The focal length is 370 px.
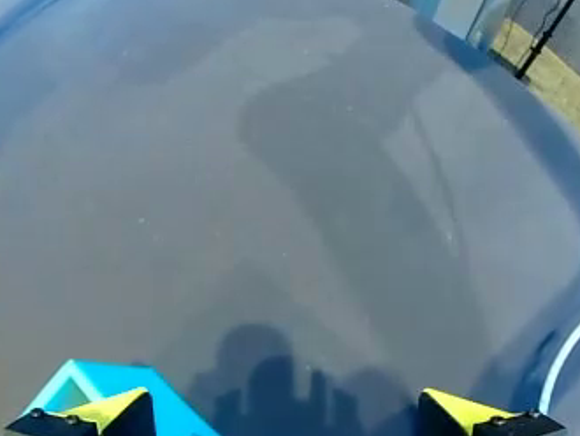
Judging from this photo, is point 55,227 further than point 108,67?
No

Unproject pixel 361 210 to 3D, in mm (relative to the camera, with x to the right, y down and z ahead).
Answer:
(75, -9, 386)

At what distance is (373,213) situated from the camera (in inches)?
15.16

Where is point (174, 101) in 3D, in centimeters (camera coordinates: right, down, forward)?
(-14.5, -15.1, 44.2)

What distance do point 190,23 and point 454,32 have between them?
2.276 feet

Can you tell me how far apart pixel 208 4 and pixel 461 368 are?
624 millimetres

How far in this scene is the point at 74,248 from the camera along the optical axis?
0.36 m

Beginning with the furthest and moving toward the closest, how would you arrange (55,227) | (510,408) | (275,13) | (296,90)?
(275,13) > (296,90) > (55,227) > (510,408)

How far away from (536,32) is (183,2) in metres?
2.33

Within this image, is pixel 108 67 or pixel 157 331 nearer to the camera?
pixel 157 331

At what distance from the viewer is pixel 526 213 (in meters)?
0.40

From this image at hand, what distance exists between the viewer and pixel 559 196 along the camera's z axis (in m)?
0.41

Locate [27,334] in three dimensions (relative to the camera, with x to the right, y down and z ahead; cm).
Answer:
(-28.8, 12.0, 31.8)

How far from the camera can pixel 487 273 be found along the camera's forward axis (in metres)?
0.36

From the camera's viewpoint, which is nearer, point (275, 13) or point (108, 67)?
point (108, 67)

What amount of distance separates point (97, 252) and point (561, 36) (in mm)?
2603

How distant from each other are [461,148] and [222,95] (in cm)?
30.5

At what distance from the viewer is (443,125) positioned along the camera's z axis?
0.44 meters

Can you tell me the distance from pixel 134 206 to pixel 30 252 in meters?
0.14

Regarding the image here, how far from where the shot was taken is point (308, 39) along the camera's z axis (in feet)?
1.62

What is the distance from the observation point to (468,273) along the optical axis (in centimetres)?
36.2

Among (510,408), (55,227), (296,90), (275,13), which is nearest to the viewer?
(510,408)

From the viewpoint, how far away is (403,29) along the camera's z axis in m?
0.52
